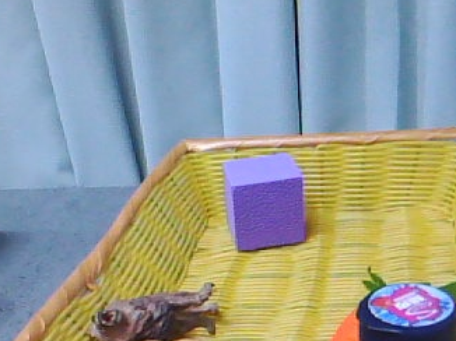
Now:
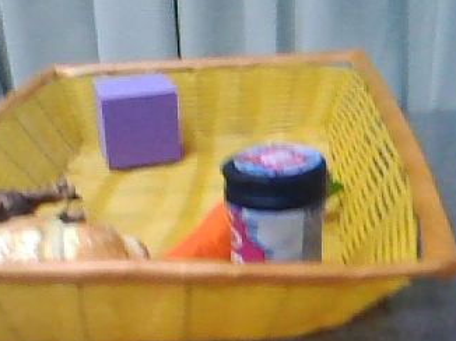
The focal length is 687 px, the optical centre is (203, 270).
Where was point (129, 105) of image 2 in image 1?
[257, 190]
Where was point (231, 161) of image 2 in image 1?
[366, 303]
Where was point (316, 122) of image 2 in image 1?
[439, 197]
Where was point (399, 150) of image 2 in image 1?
out of view
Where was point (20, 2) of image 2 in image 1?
[151, 69]
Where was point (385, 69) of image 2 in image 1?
out of view
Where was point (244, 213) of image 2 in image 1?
out of view
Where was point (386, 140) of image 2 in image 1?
out of view
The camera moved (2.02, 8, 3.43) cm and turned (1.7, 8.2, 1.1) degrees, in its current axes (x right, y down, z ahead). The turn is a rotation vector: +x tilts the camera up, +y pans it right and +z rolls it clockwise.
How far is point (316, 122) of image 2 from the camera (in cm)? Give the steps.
Same point in image 1: (439, 197)
Lens distortion: small
Corrected for the turn = (439, 197) rotated by (-1.7, -8.2, -1.1) degrees = (332, 216)
Disparity in y = 216 - 122 = 94 px
Pixels from centre = 216 - 270 = -54 px
Depth = (focal length * move down - pixels from centre * move ahead) / disparity = (687 * 8 - (-54) * 3.43) / 94 = (5496 - (-185.22)) / 94 = 5681.22 / 94 = 60.4 cm
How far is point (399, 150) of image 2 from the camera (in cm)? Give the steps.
Same point in image 1: out of view, so can't triangulate
Estimated depth: about 38.1 cm
